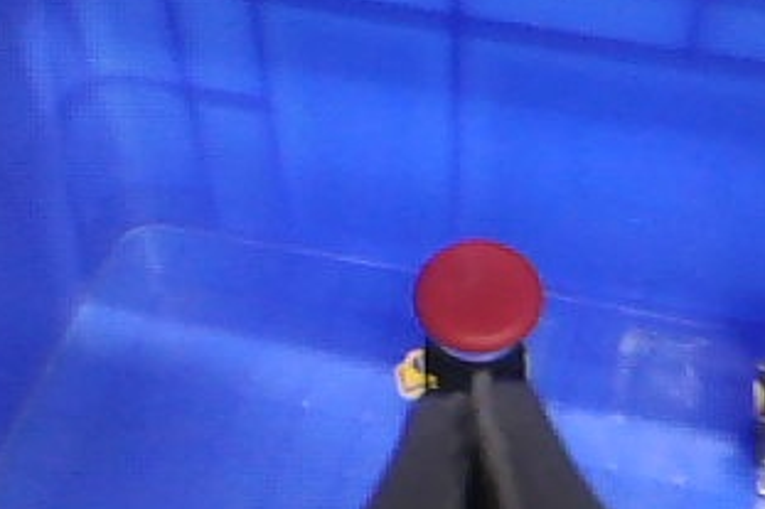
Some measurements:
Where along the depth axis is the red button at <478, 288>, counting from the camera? About 13.5 in.
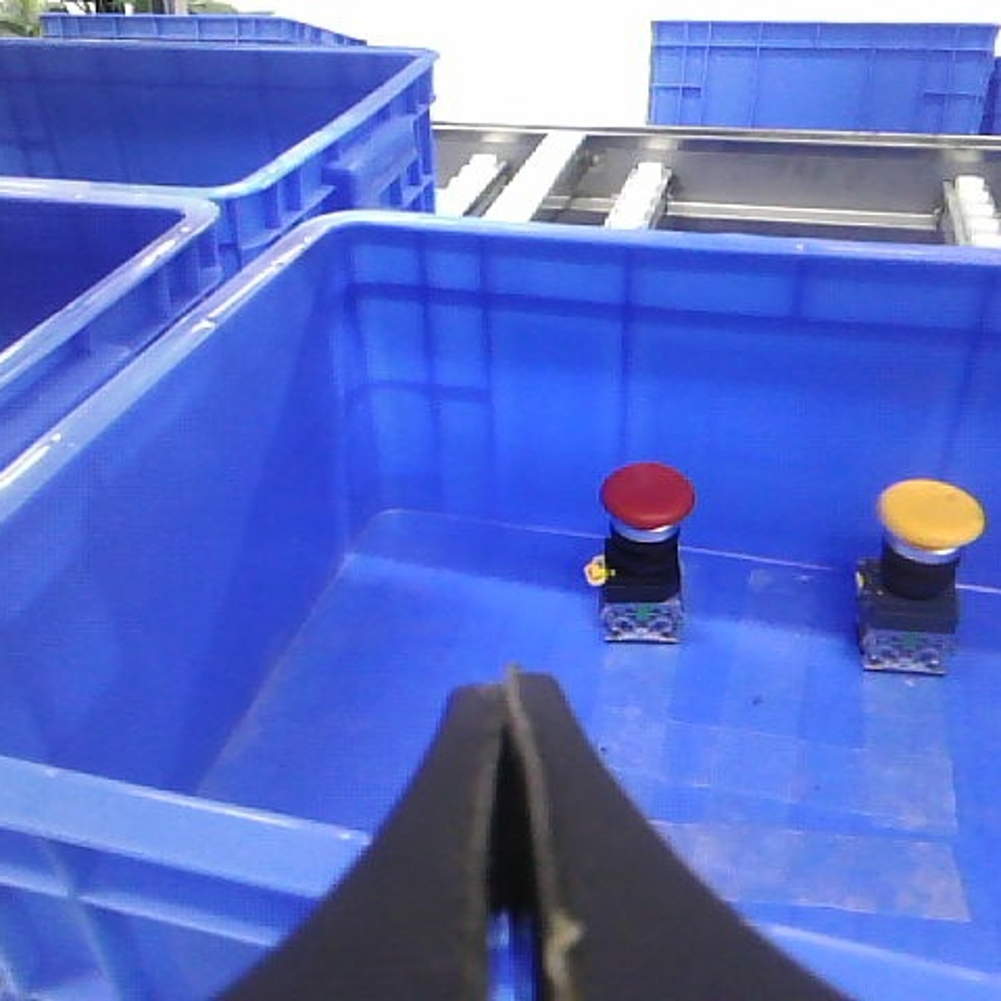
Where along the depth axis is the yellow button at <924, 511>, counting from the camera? About 15.1 in.
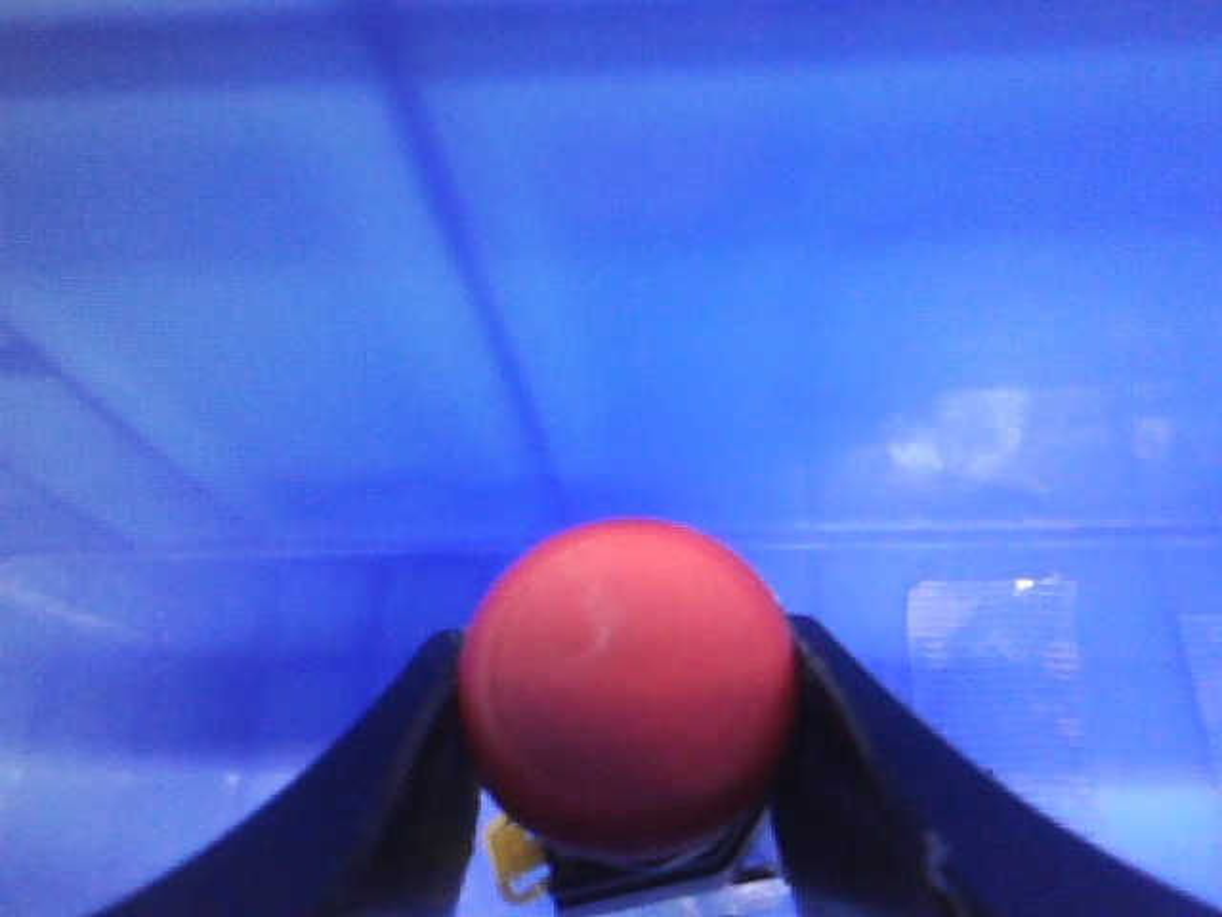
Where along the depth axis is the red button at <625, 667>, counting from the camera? About 3.7 in.
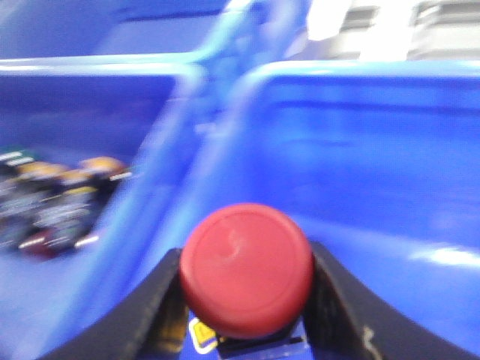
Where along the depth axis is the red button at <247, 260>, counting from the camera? About 3.8 in.
